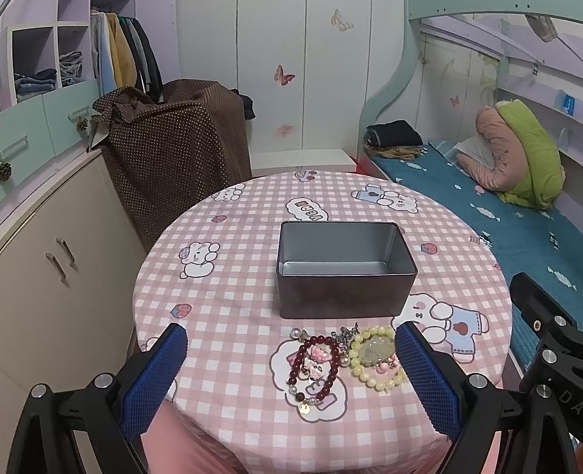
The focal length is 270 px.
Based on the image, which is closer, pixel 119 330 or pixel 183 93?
pixel 119 330

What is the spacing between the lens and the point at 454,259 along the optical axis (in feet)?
1.20

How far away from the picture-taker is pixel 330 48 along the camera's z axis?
1335mm

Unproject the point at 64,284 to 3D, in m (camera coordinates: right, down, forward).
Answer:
(-0.675, 0.129, 0.574)

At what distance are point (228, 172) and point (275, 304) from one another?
0.77 meters

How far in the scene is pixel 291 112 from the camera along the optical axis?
5.184 feet

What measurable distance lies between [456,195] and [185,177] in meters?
1.24

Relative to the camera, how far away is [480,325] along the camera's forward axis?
263 mm

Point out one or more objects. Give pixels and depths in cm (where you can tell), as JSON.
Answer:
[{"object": "pink checked cloth", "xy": [231, 290], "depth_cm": 33.1}, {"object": "cream cabinet", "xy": [32, 273]}, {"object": "dark red bead bracelet", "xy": [314, 366]}, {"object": "dark grey open tin box", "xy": [345, 268]}, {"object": "pale green stone", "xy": [374, 358], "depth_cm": 24.0}]

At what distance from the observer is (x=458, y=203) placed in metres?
1.09

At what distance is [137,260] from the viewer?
108.0 cm

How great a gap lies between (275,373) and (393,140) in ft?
5.08

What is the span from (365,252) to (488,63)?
2180 mm

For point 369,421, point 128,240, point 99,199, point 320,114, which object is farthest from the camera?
point 320,114

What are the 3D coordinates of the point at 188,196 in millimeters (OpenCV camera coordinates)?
(-396, -160, 973)

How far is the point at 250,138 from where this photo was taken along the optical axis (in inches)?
64.79

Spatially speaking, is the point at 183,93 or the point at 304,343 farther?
the point at 183,93

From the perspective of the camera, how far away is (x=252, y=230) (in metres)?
0.44
